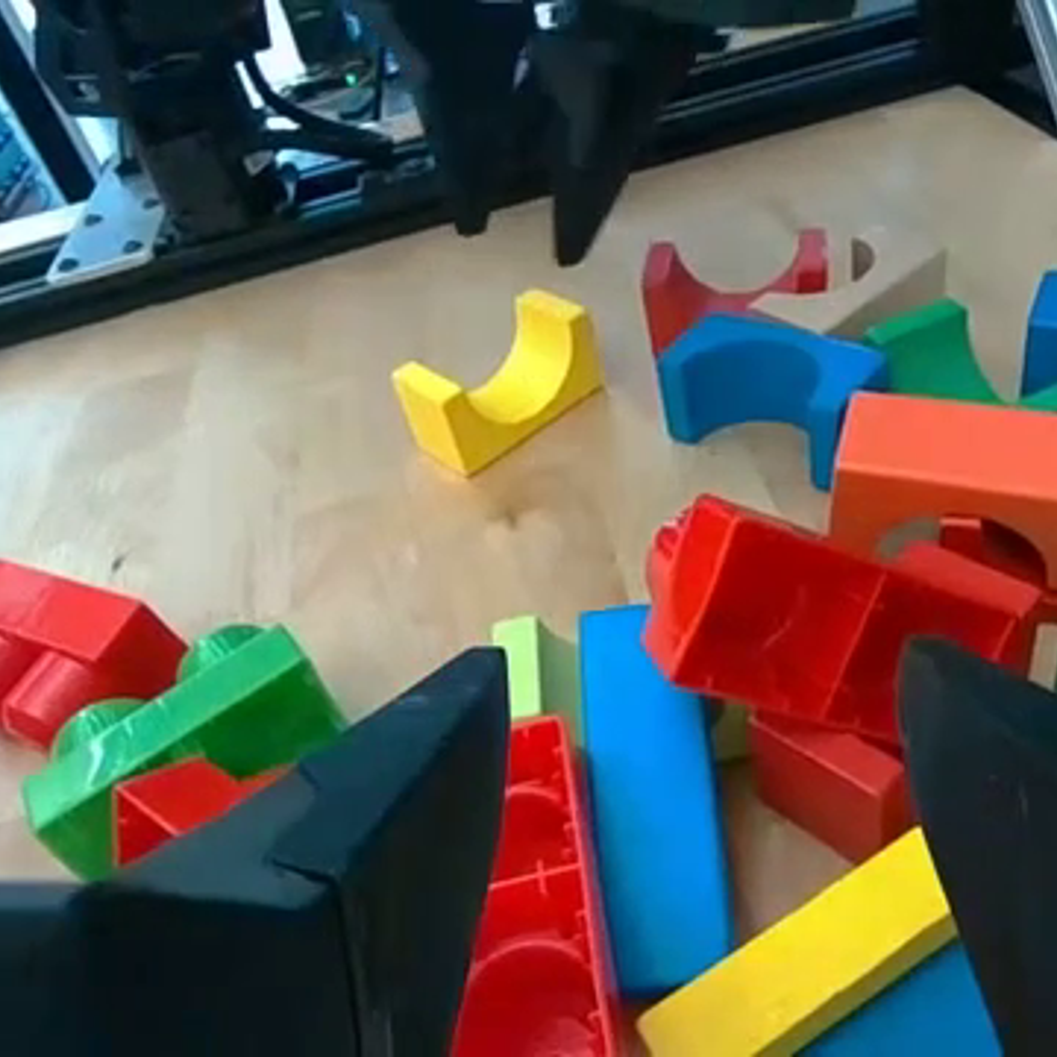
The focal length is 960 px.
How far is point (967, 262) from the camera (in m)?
0.34
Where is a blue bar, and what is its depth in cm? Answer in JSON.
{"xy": [644, 794], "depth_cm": 17.7}
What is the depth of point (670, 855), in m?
0.17
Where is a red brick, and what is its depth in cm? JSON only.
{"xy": [820, 612], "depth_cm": 16.7}
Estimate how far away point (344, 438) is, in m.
0.33
